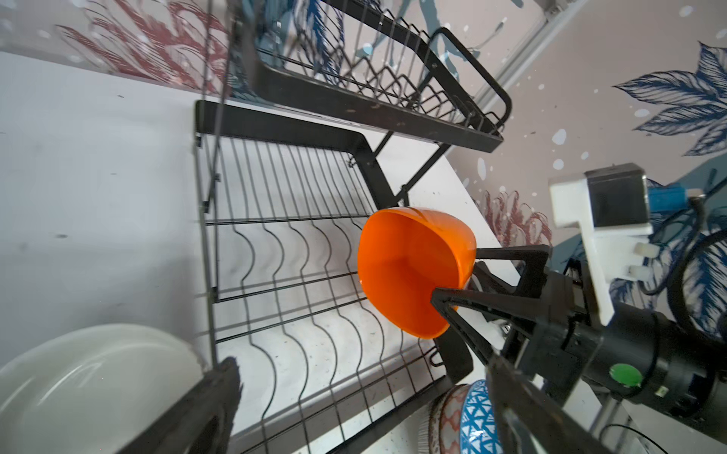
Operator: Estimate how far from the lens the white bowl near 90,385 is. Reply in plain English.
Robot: From where the picture was taken, the white bowl near 90,385 is about 17.8 cm away.
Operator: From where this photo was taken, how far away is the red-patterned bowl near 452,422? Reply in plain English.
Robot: The distance from the camera to the red-patterned bowl near 452,422 comes out to 24.9 cm.
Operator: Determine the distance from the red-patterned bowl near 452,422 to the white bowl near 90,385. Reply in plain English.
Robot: The direct distance between the red-patterned bowl near 452,422 and the white bowl near 90,385 works out to 29.7 cm.
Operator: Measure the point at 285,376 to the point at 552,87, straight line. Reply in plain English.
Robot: The vector from the point at 285,376 to the point at 552,87 has a length of 79.9 cm.
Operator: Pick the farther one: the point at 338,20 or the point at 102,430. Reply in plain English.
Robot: Checking the point at 338,20 against the point at 102,430, the farther from the camera turns out to be the point at 338,20.
